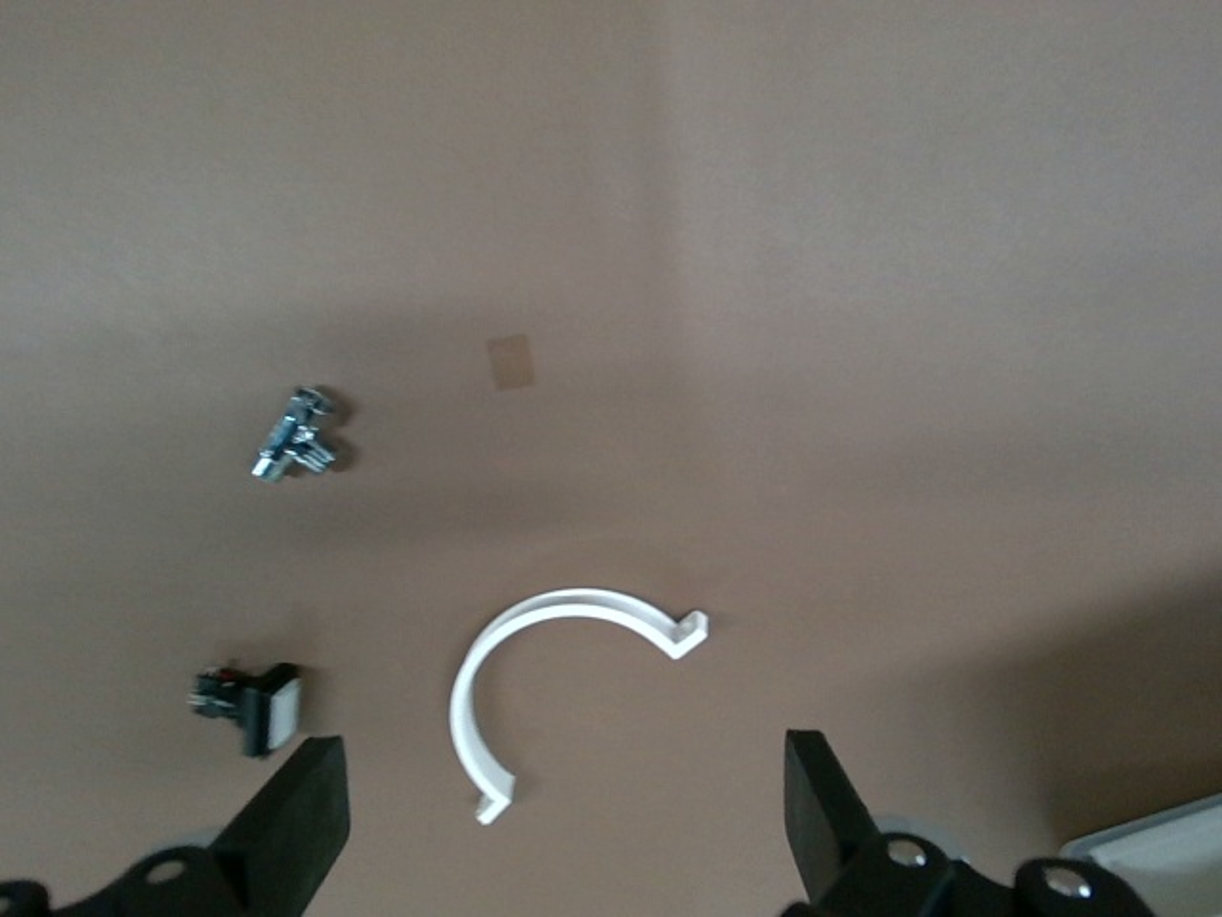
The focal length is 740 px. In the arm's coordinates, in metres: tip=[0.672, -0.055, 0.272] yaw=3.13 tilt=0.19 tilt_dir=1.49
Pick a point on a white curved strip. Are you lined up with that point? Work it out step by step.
White curved strip: pixel (676, 639)
Spot straight below the gripper: (604, 441)
Error right in the image ≈ 0.041 m
Error up in the image ≈ -0.120 m
Image right, in the arm's axes = (cos(yaw), sin(yaw)) = (cos(3.13), sin(3.13)) = (-1.000, 0.012)
Image up, in the arm's axes = (-sin(yaw), cos(yaw)) = (-0.012, -1.000)
Move = error right × image right + error up × image up = 0.041 × (-1.000, 0.012) + (-0.120) × (-0.012, -1.000) = (-0.040, 0.120) m
New position = tip + move = (0.672, -0.055) + (-0.040, 0.120) = (0.632, 0.065) m
Distance to move = √((-0.040)² + 0.120²) = 0.126 m
Lined up (within 0.02 m)? 0.126 ≥ 0.02, so no
